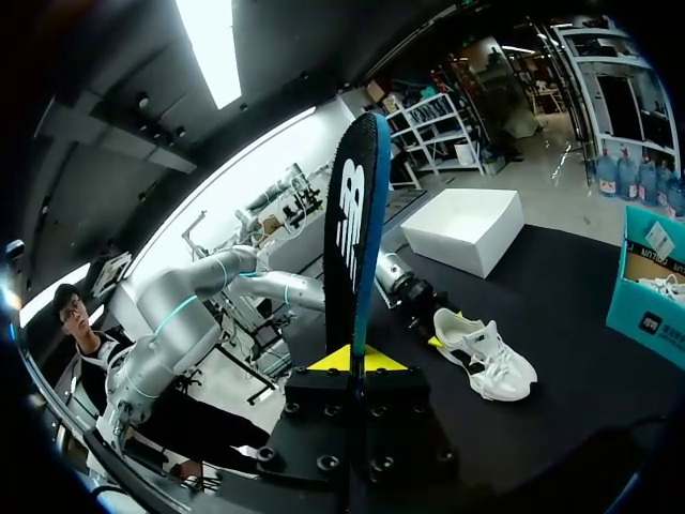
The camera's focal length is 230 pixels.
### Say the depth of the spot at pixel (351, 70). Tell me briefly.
Approximately 3.517 meters.

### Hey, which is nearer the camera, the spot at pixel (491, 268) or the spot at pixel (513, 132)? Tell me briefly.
Should be the spot at pixel (491, 268).

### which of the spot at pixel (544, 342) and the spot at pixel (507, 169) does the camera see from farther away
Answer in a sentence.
My answer is the spot at pixel (507, 169).

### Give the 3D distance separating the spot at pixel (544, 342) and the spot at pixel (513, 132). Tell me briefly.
Around 5.124 meters, point to point.

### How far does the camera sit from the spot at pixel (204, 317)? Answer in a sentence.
It's about 0.336 meters away.

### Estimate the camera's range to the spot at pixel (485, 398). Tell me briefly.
Maybe 0.352 meters.

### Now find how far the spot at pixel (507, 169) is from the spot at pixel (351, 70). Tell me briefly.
Straight line: 3.756 meters.

